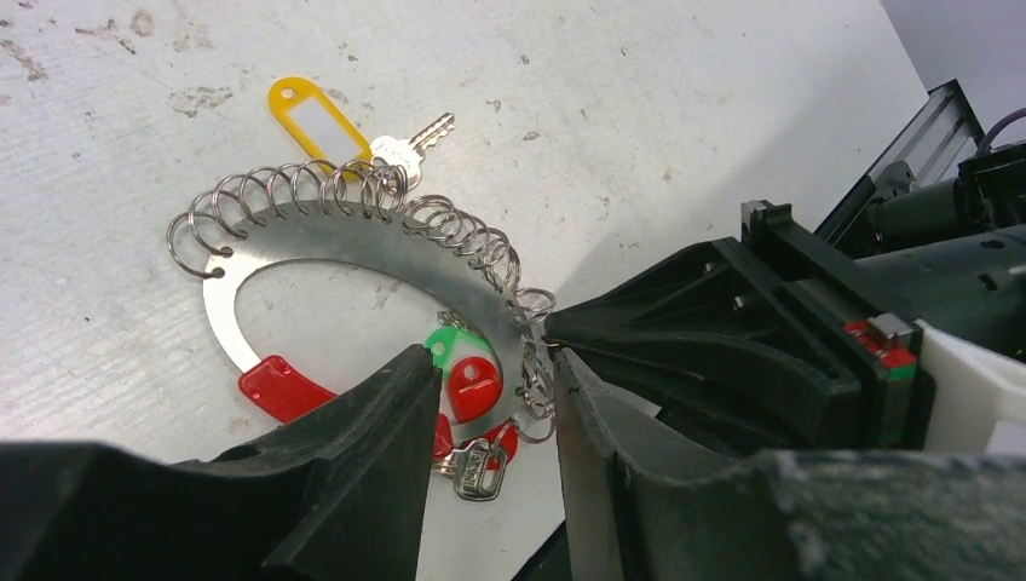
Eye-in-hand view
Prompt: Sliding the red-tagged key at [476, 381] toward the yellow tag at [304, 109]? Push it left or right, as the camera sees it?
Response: left

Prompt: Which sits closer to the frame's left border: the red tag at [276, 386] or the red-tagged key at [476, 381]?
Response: the red tag

